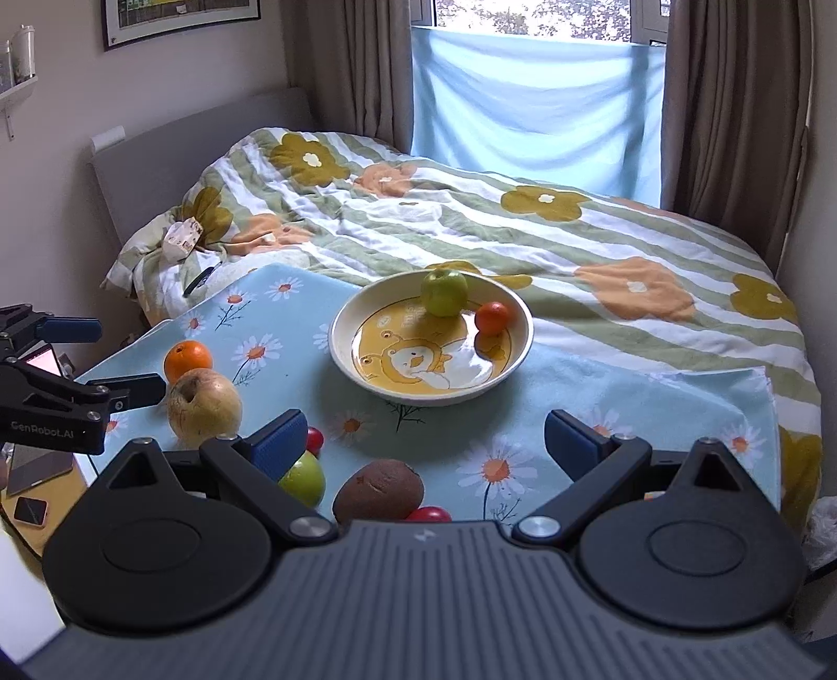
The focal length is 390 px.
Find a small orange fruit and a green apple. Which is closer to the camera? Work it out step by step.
Small orange fruit: at (187, 355), depth ≈ 35.3 cm
Green apple: at (443, 286), depth ≈ 40.9 cm
Comparison: 35.3 < 40.9
Closer: small orange fruit
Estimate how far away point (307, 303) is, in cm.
48.7
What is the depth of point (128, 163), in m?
0.982
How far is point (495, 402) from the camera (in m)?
0.343
